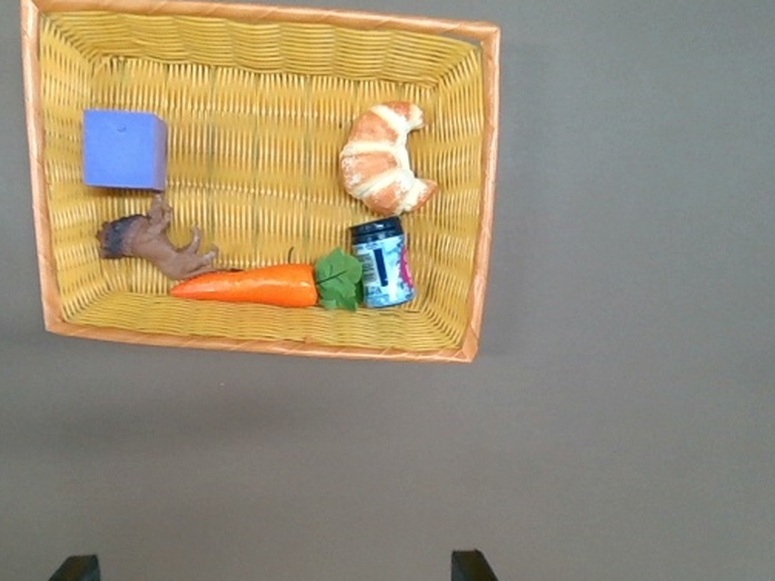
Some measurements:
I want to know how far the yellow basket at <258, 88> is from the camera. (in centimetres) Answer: ~54.7 cm
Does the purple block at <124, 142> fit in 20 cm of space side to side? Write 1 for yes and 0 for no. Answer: 1
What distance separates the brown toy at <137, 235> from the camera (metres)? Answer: ~0.547 m
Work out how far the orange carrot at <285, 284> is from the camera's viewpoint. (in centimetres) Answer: ~55.2 cm
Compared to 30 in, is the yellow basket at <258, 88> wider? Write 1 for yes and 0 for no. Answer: 0
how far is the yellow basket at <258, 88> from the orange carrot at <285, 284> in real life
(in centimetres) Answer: ~18.2 cm
